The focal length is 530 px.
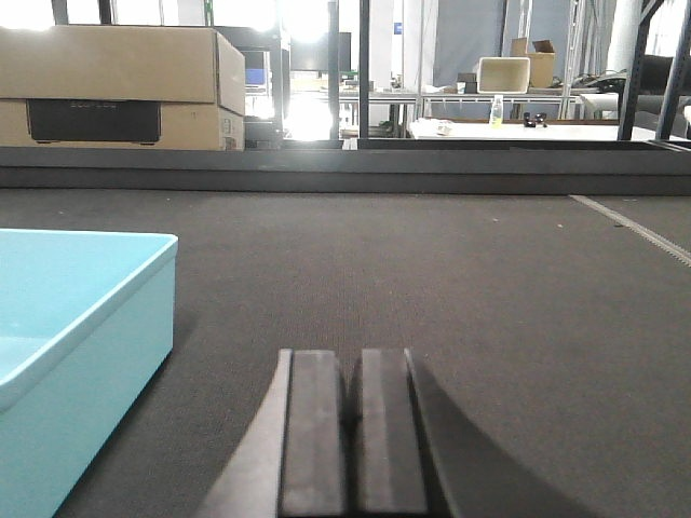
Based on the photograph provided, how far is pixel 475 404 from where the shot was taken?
0.38m

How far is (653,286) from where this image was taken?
591 millimetres

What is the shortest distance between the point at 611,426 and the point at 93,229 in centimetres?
68.9

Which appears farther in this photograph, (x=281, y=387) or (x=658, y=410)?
(x=658, y=410)

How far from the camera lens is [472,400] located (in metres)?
0.38

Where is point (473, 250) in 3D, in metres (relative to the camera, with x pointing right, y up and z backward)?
(0.167, -0.011, -0.696)

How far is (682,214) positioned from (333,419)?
3.092ft

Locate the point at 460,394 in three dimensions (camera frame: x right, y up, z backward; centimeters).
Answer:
(8.3, -11.0, -38.7)

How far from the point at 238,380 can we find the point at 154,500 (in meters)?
0.12

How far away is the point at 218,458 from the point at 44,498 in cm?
9.2

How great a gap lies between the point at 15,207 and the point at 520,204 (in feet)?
2.76

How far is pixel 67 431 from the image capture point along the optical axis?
28.5 cm

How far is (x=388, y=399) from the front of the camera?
95mm

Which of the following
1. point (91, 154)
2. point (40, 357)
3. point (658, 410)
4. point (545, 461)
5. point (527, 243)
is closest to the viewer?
point (40, 357)

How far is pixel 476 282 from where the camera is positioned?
1.961ft

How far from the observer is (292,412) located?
0.09 metres

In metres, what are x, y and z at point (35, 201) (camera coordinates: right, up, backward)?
(-0.529, 0.070, -0.921)

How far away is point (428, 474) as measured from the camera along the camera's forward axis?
0.08 m

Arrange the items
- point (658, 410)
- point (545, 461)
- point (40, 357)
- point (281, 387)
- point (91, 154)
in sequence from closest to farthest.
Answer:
point (281, 387) → point (40, 357) → point (545, 461) → point (658, 410) → point (91, 154)

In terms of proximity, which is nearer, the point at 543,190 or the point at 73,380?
the point at 73,380

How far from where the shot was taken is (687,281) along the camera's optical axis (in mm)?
604

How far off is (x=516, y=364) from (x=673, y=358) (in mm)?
133

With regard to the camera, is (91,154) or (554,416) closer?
(554,416)
